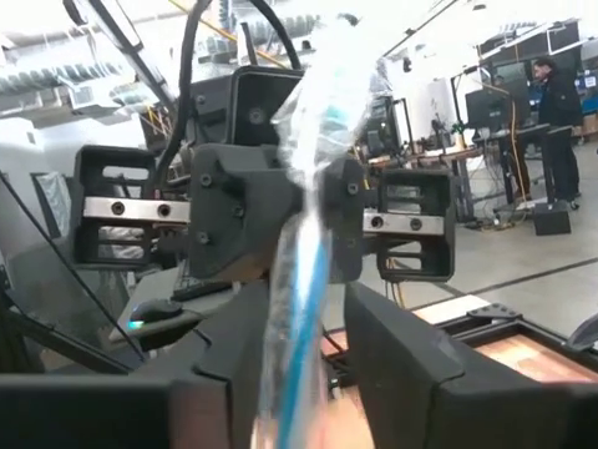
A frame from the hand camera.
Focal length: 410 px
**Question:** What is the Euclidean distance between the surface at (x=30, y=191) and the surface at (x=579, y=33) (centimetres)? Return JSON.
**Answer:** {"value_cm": 674.8}

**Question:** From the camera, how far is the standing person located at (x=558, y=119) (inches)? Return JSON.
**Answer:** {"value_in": 174.8}

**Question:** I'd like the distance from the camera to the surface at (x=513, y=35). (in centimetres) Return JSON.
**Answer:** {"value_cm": 500.5}

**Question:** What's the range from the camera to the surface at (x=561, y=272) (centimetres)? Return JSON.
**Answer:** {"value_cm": 307.2}

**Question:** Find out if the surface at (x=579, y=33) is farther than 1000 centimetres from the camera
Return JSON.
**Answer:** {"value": false}

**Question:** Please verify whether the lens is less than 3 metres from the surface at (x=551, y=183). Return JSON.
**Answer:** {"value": false}

